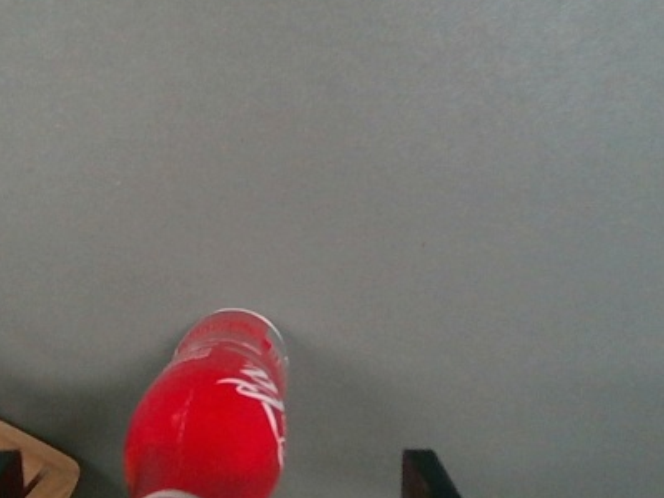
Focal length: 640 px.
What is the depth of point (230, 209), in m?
0.31
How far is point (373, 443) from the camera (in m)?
0.32
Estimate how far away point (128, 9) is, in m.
0.30
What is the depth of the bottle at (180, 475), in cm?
19.4
